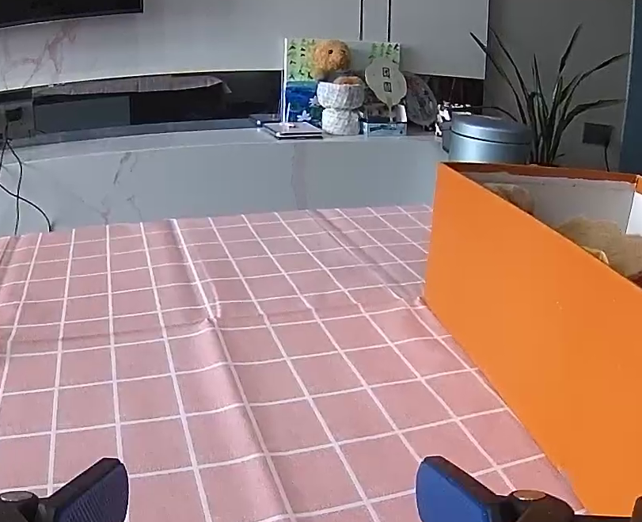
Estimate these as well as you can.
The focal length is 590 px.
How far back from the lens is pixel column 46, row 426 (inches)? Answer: 12.0
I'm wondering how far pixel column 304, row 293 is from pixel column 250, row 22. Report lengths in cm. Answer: 147.5
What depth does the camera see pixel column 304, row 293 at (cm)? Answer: 48.5
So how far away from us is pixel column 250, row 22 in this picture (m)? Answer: 1.728
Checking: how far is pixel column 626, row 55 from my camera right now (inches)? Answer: 85.5
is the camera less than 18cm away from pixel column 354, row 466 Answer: No
